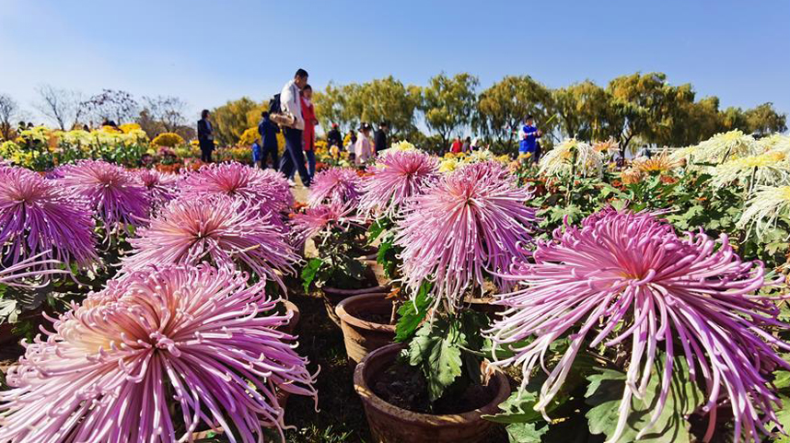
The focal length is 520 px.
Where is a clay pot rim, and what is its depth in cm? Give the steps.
Pixel: (420, 415)
Endpoints: (354, 384), (497, 410)
Size in the image = √((497 − 354)² + (410 − 384)²) = 145 px
Real size ≈ 19.8 cm
Distance from the camera = focal length × real size ÷ size in the image = 520 × 19.8 ÷ 145 = 71.0 cm
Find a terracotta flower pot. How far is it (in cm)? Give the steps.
Pixel: (363, 328)
Endpoints: (358, 362), (369, 294)
Size in the image = √((369 − 358)² + (362 − 294)²) = 69 px
Real size ≈ 13.3 cm
Distance from the camera = focal length × real size ÷ size in the image = 520 × 13.3 ÷ 69 = 100.2 cm
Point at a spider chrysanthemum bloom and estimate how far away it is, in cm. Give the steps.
Pixel: (213, 238)
Endpoints: (130, 238), (292, 248)
Size in the image = √((292 − 130)² + (248 − 238)²) = 162 px
Real size ≈ 19.6 cm
Distance from the camera = focal length × real size ÷ size in the image = 520 × 19.6 ÷ 162 = 62.9 cm
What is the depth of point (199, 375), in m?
0.41
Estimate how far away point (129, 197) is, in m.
0.88
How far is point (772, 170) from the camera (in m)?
1.03
